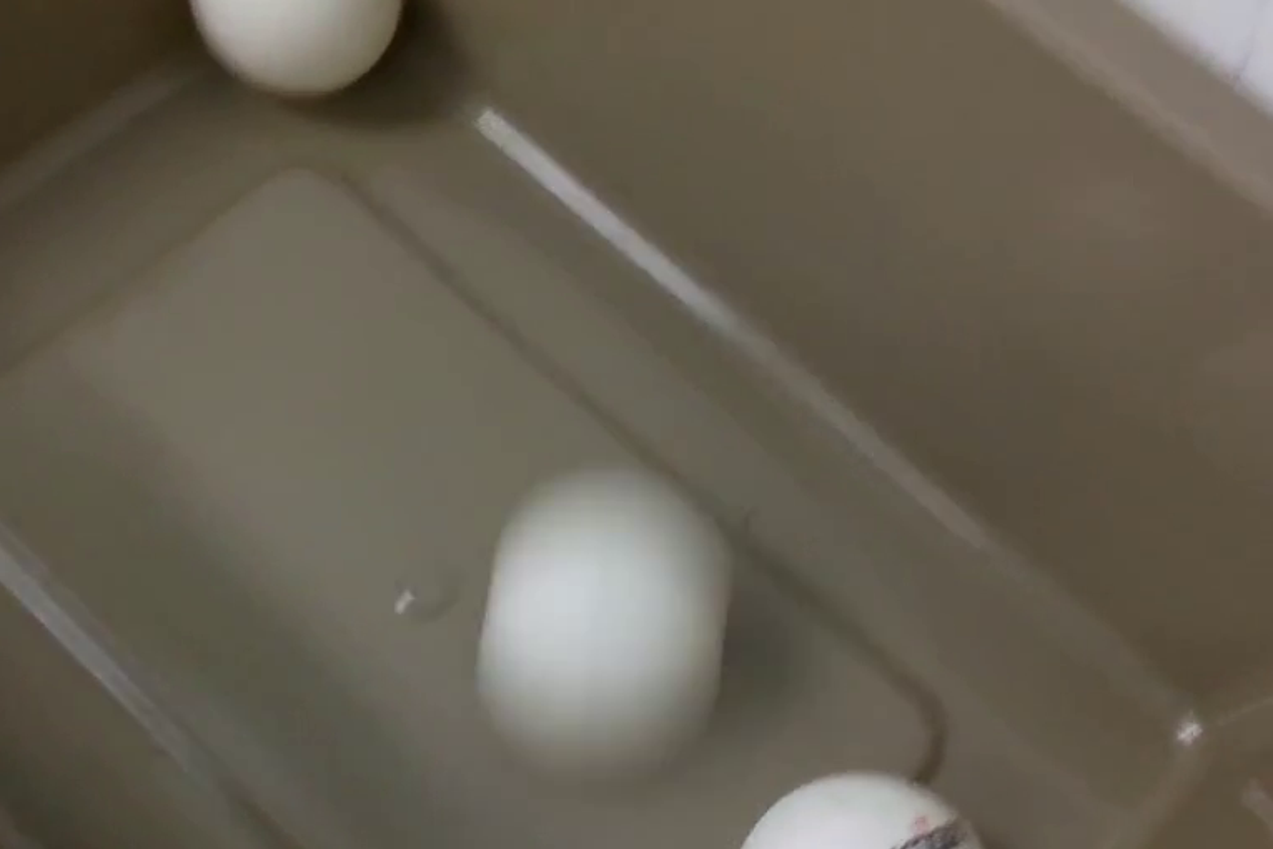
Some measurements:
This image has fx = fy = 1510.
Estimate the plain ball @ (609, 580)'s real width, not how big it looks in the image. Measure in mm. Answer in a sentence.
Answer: The real-world width of the plain ball @ (609, 580) is close to 39 mm.
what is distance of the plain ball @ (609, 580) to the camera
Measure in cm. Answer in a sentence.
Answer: The plain ball @ (609, 580) sits 23.5 cm from the camera.
